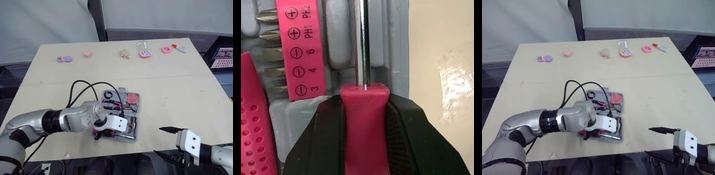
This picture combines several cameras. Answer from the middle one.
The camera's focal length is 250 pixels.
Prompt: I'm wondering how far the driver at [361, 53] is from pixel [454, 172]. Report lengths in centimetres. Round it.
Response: 5 cm.

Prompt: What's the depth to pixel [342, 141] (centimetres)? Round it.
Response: 7 cm.

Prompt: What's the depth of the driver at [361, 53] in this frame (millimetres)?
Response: 95 mm.

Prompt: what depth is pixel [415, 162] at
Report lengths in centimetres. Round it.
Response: 6 cm.

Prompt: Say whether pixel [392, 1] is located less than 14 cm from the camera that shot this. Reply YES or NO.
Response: YES.

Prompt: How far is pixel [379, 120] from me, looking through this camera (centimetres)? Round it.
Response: 9 cm.

